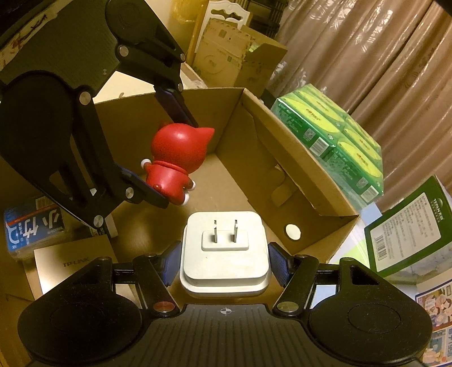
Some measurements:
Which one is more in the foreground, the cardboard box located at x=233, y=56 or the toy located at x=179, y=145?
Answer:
the toy
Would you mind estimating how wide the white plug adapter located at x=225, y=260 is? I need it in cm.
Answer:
5.0 cm
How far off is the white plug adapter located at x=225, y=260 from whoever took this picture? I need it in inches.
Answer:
4.4 in
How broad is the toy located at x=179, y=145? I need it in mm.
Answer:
41 mm
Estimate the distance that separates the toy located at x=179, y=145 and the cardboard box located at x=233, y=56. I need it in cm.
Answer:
94.8 cm
